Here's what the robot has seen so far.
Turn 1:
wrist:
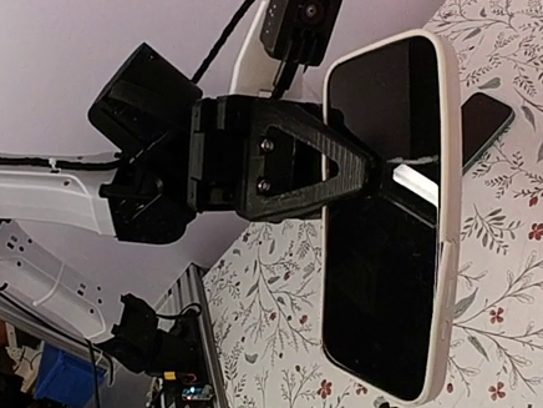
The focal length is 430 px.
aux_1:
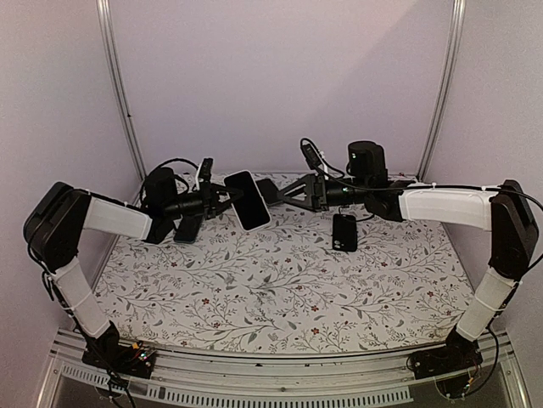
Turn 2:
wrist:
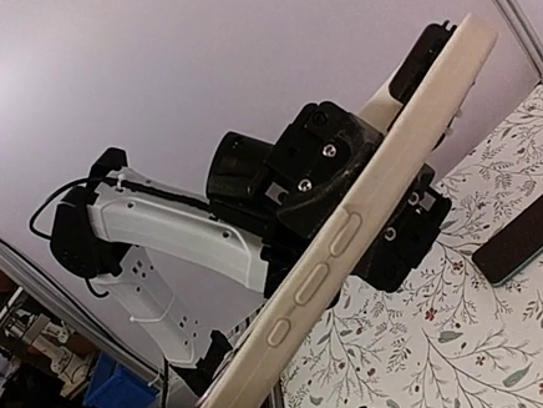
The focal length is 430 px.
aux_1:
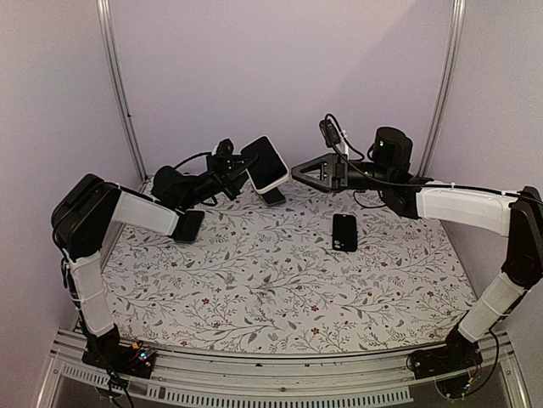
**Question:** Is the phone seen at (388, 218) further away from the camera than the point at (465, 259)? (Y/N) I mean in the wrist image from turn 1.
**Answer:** N

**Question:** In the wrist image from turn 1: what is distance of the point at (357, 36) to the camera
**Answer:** The point at (357, 36) sits about 26.5 inches away.

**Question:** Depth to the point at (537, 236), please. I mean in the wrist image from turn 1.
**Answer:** 12.2 inches from the camera.

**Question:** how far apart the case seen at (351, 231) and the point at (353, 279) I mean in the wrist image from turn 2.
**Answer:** It comes to 23.4 inches.

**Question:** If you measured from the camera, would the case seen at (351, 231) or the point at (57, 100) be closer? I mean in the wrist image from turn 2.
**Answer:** Looks like the case seen at (351, 231).

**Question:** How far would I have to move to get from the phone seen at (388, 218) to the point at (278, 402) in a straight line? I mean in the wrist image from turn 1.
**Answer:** 13.3 inches

